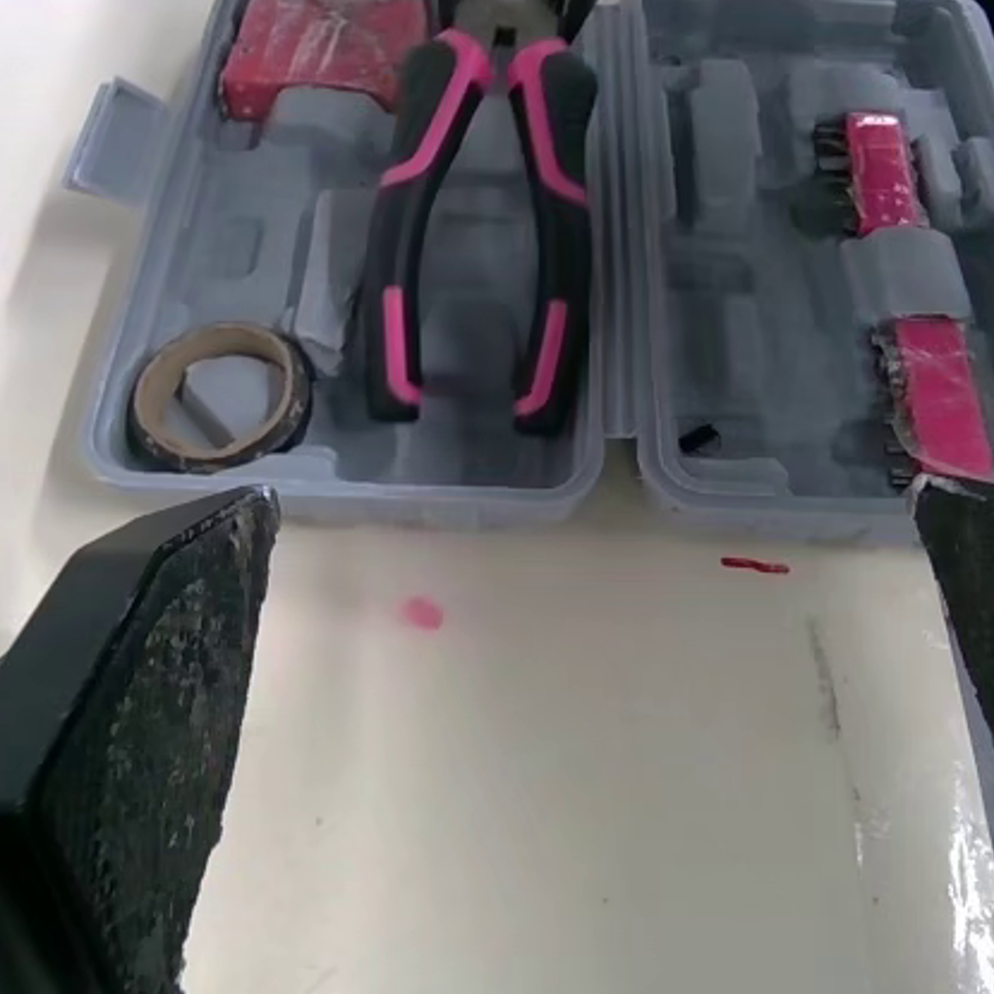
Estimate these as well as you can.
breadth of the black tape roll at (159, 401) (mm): 42
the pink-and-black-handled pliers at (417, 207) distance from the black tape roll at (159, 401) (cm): 7.7
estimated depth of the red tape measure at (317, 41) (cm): 28.3
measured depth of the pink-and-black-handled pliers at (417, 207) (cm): 22.5
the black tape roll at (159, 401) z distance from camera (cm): 22.7
